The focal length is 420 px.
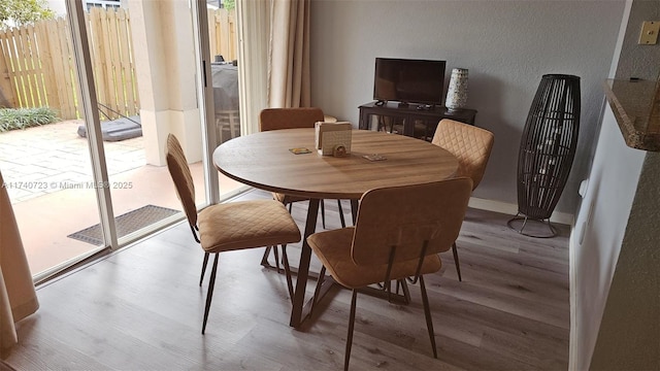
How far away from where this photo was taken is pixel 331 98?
3.95 meters

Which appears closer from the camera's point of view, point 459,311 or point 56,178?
point 459,311

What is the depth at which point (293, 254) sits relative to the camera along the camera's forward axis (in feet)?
8.89

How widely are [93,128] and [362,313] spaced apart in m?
1.83

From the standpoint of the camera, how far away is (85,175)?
3121 mm

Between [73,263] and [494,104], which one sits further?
[494,104]

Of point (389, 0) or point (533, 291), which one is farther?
point (389, 0)

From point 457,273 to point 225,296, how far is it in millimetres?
1327

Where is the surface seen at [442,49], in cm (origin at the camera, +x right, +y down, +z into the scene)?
(91, -109, 340)

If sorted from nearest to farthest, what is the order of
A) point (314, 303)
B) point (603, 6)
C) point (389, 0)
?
point (314, 303) → point (603, 6) → point (389, 0)

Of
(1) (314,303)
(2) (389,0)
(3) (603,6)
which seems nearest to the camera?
(1) (314,303)

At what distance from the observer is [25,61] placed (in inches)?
90.5

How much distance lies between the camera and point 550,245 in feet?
9.52

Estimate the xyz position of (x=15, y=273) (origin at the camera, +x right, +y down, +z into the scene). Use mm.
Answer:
(-1471, 413, 1982)

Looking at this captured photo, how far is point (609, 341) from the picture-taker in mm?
1318

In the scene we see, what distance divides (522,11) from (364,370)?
2.73 meters

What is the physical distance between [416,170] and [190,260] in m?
1.52

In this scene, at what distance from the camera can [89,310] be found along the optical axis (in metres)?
2.08

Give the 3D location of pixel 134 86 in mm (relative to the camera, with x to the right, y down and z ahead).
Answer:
(-1688, -860, 3656)

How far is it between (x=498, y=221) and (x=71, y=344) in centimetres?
288

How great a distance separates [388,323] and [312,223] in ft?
2.04

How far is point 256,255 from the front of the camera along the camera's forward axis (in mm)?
2672

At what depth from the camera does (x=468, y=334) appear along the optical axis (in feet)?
6.52
